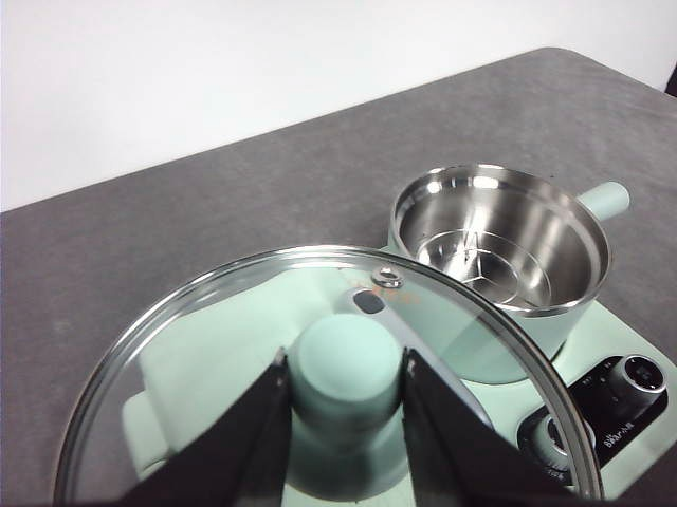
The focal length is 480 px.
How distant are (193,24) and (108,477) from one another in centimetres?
52.8

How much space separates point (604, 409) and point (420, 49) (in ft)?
1.97

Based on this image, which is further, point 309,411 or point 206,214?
point 206,214

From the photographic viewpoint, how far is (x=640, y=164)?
670mm

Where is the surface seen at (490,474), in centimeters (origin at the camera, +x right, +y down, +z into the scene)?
(2.1, 3.2, 7.1)

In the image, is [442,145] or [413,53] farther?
[413,53]

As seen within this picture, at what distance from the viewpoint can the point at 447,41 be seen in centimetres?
77.8

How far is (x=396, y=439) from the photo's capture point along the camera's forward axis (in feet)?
0.39

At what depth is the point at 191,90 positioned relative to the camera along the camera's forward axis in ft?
1.93

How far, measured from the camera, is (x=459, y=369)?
328 mm

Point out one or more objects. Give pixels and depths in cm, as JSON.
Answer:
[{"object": "lid", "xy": [318, 370], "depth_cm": 11.1}, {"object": "small steamer", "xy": [497, 248], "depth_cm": 40.7}]

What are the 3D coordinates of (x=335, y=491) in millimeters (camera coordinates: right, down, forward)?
(-3, 59, 119)

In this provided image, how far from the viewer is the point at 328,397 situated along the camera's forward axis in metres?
0.11

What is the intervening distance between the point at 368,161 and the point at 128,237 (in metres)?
0.31

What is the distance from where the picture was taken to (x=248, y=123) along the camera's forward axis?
0.66 m

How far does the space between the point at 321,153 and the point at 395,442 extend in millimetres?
566

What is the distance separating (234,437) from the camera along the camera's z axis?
0.08 m

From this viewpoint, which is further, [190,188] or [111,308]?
[190,188]
